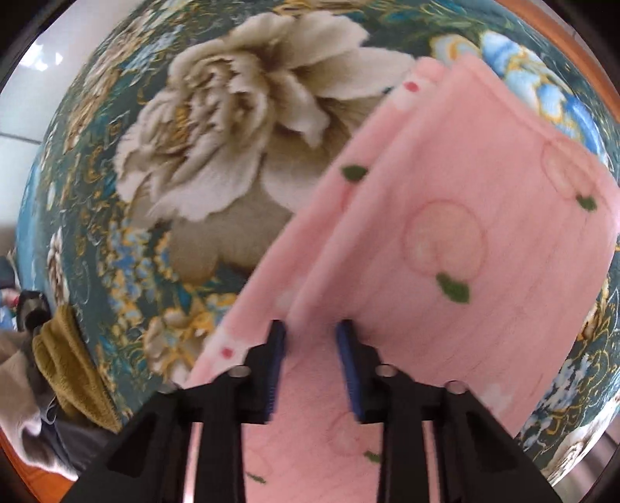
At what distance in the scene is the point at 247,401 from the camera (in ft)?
0.22

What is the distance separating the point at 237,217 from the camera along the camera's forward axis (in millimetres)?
141

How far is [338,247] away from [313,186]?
1.63 inches

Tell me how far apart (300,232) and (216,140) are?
0.321 feet

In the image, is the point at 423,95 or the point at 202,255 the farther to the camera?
the point at 202,255

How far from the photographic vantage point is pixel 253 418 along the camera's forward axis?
0.06m

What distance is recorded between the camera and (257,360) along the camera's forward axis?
0.281 ft

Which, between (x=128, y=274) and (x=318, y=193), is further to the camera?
(x=128, y=274)

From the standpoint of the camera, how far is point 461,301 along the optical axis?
105 mm

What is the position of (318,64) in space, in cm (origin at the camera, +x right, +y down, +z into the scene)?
(0.7, -14.0, 12.2)

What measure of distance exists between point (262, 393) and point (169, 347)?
0.447 ft

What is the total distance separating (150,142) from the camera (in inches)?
6.33

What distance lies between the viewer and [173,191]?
153 millimetres

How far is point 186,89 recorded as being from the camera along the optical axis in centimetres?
14.9

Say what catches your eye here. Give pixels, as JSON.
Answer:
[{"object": "olive garment", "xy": [65, 360]}]

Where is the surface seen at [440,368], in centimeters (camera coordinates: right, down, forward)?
(7.2, 5.7, 10.6)

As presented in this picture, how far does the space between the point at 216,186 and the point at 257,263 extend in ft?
0.20

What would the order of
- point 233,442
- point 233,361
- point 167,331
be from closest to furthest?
point 233,442 → point 233,361 → point 167,331
